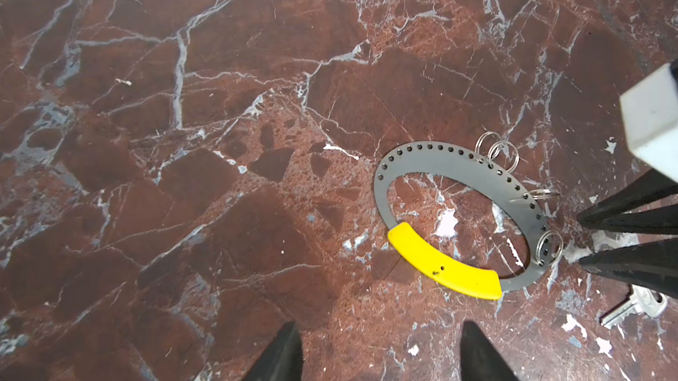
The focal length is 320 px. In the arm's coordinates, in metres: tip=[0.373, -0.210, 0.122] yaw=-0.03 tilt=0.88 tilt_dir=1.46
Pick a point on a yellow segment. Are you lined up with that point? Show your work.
Yellow segment: pixel (443, 269)
Spot straight below the gripper: (360, 323)
Error right in the picture ≈ 0.054 m
Error up in the picture ≈ 0.030 m
Picture right, in the arm's axes = (cos(yaw), sin(yaw)) = (cos(-0.03), sin(-0.03)) = (1.000, -0.030)
Picture up, in the arm's axes = (-sin(yaw), cos(yaw)) = (0.030, 1.000)
Move = error right * picture right + error up * picture up = 0.054 * (1.000, -0.030) + 0.030 * (0.030, 1.000) = (0.055, 0.028) m
Goal = tip + move = (0.373, -0.210) + (0.055, 0.028) = (0.428, -0.182) m
Length of the move = sqrt(0.055^2 + 0.028^2) = 0.062 m
Lined up (within 0.02 m)? 0.062 >= 0.02, so no
